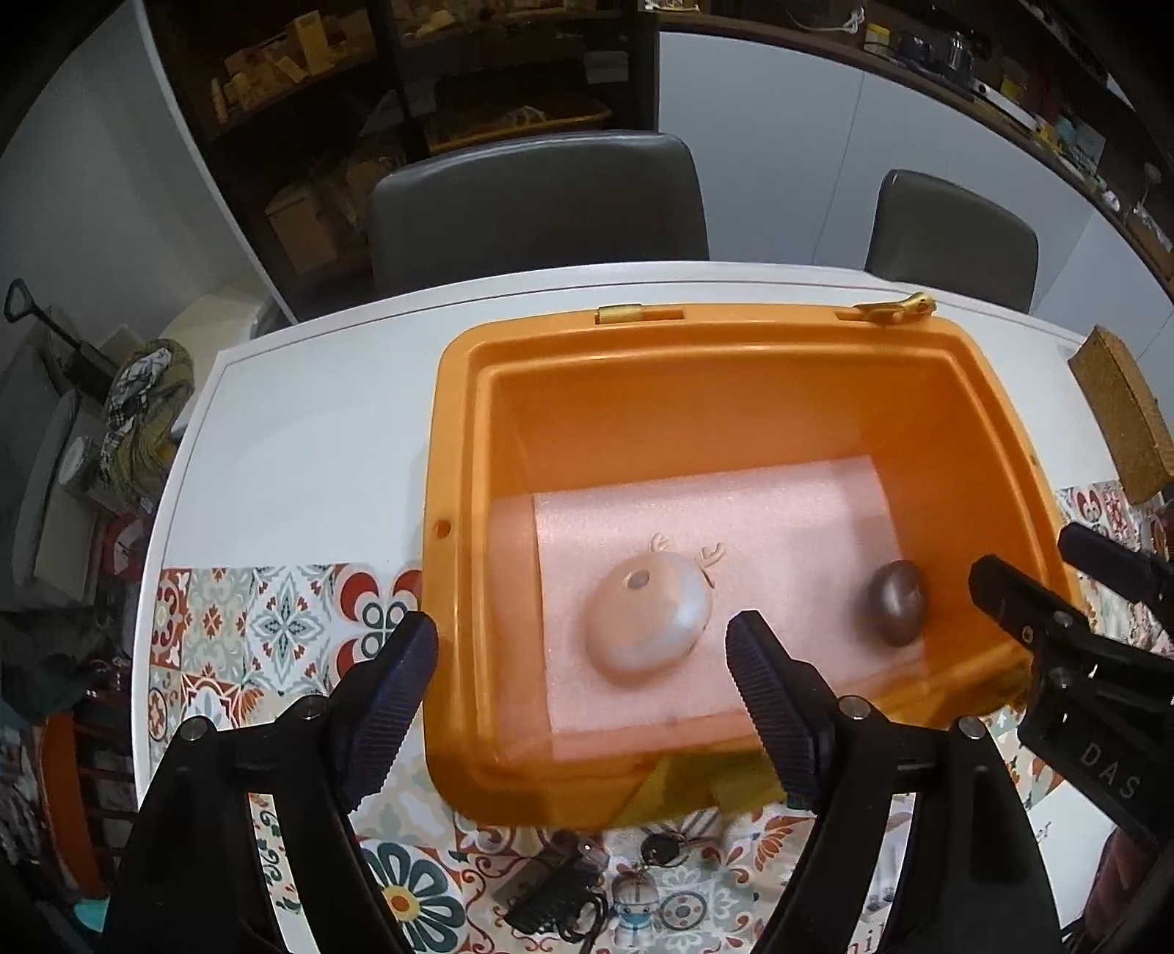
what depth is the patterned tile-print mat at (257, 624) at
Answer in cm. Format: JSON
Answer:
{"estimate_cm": 28.1}
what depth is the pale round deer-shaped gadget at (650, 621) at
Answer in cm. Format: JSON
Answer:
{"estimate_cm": 22.8}
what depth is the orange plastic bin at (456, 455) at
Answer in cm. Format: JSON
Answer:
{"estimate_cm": 16.1}
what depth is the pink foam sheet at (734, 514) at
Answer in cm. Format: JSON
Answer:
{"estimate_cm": 28.6}
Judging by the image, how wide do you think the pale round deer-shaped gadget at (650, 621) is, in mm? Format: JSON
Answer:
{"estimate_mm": 81}
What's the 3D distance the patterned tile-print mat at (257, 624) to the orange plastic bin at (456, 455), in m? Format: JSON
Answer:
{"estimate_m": 0.269}
